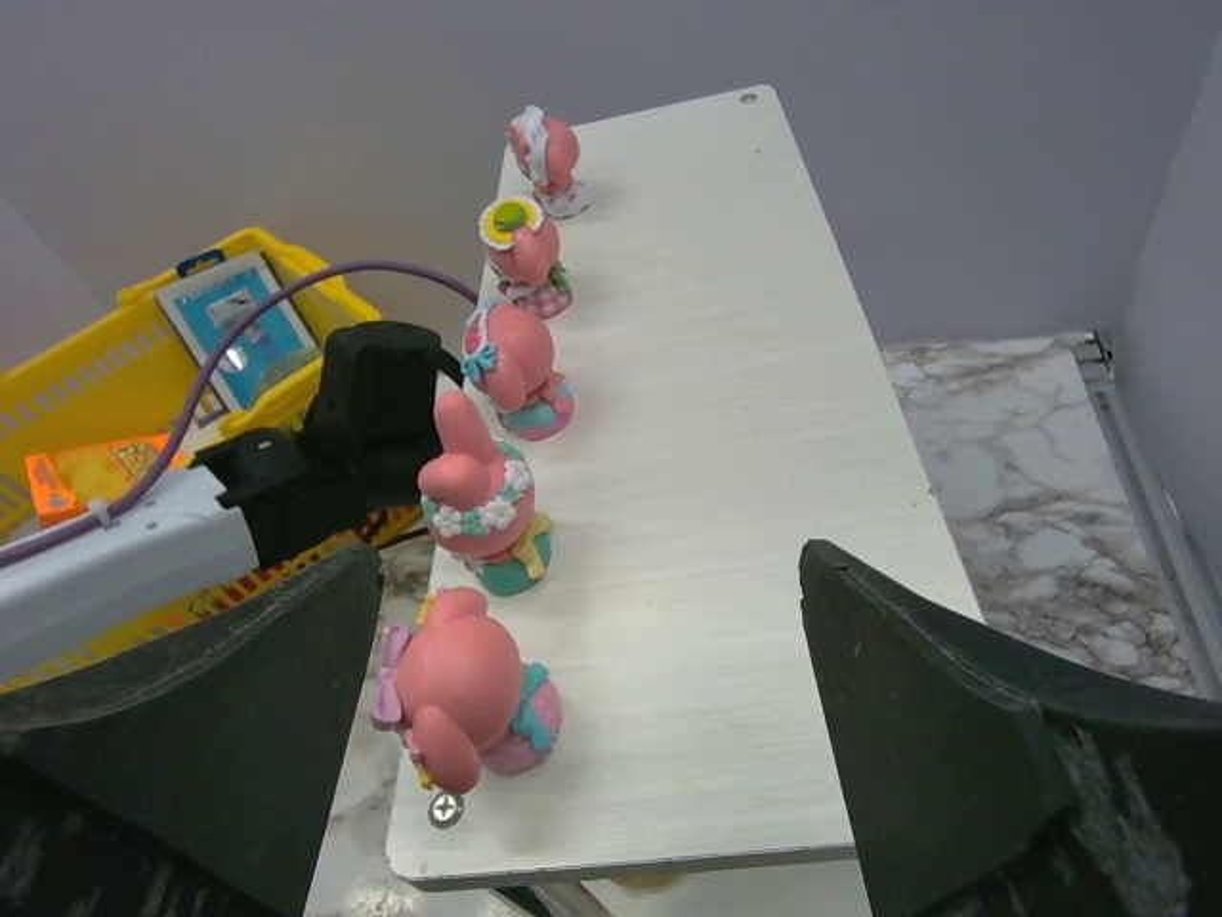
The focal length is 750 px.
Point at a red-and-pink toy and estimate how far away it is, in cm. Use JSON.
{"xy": [545, 144], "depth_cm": 42.9}
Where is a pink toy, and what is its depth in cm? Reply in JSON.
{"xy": [468, 707], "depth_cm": 20.7}
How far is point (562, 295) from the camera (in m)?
0.401
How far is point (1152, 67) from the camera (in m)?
0.607
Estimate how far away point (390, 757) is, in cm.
63.3
